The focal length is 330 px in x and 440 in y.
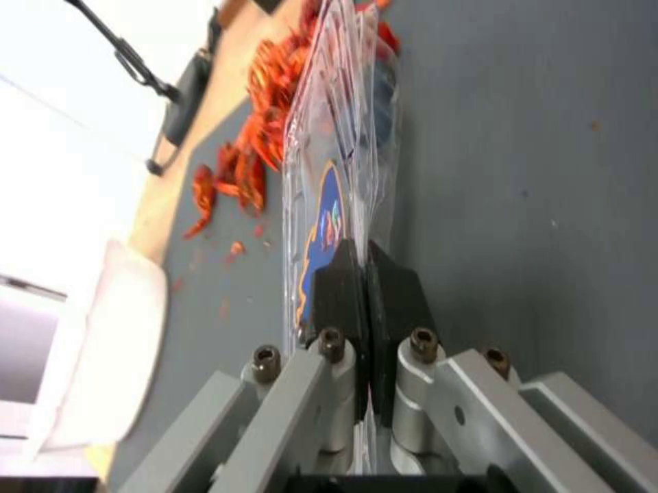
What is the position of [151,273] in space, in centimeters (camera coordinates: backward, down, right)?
(-45.0, 2.5, -24.1)

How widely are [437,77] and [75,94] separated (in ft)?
3.722

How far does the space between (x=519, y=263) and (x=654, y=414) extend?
0.056m

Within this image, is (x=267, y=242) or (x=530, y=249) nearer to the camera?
(x=530, y=249)

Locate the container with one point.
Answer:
[336,157]

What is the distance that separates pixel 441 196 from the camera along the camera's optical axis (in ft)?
0.597

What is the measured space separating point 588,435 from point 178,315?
1.417 feet

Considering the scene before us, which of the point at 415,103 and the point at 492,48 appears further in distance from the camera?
the point at 415,103

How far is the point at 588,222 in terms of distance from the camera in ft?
0.422

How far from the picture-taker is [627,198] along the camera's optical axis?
12.2 centimetres

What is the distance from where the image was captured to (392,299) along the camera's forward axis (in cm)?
11.0

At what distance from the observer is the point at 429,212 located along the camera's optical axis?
7.27 inches

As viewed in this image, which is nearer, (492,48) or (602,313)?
(602,313)

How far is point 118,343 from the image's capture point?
0.384 m

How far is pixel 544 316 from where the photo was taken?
0.131m

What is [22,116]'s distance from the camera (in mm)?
974

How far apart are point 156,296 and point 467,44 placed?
1.359ft

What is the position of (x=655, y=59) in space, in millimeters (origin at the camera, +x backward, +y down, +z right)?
(-127, -55, 127)
